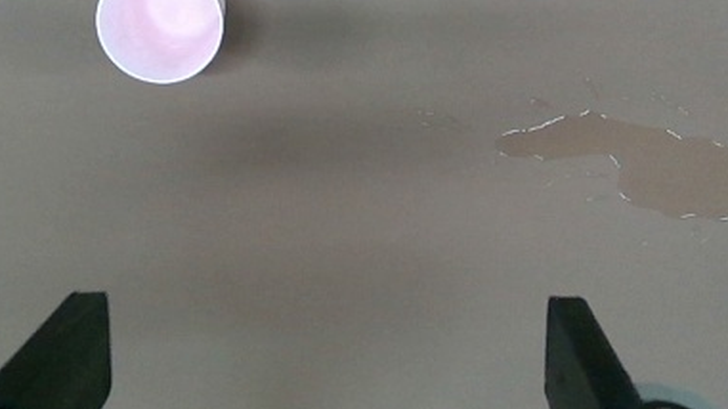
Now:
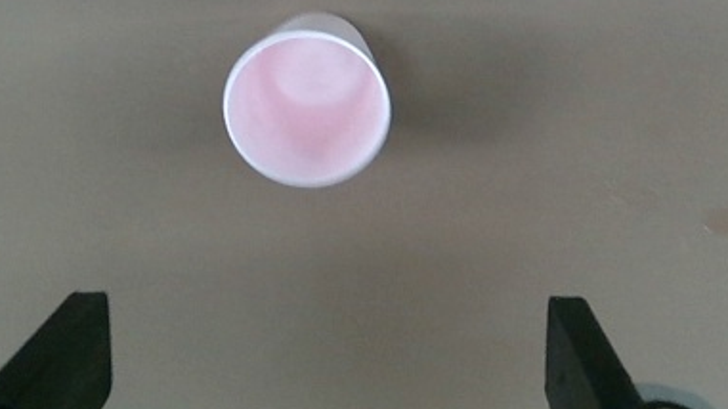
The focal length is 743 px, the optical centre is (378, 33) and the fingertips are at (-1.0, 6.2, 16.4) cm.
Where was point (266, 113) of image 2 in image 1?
[134, 30]
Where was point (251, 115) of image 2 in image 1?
[120, 29]
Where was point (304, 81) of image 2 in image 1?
[167, 8]
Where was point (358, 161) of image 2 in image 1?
[202, 67]
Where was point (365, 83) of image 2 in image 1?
[211, 9]
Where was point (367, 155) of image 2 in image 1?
[205, 58]
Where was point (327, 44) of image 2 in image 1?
out of view
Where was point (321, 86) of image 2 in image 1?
[179, 13]
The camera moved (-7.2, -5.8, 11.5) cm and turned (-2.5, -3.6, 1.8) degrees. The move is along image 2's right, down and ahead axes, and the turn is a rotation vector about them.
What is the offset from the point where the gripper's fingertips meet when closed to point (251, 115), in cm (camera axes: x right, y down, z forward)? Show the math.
Match in image 1: (120, 29)
Lens distortion: small
With the camera's turn undone = (120, 29) rotated by (2.5, 3.6, -1.8) degrees = (171, 4)
Shift in y = 4 - 115 = -111 px
Pixels from centre = 4 - 33 = -29 px
Depth = (focal length × move down - pixels from centre × move ahead) / shift = (743 × (-5.8) - (-29) × 11.5) / (-111) = (-4309.4 - (-333.5)) / (-111) = -3975.9 / (-111) = 35.8 cm
Right of the camera = (x - centre x) × depth / focal length = (251 - 378) × 35.8 / 743 = -6.1 cm
Down from the camera = (y - centre y) × depth / focal length = (115 - 33) × 35.8 / 743 = 4.0 cm
Offset = (right, down, depth) - fingertips = (-6.1, 4.0, 35.8) - (-1.0, 6.2, 16.4) = (-5.1, -2.2, 19.4) cm
Between the fingers? no
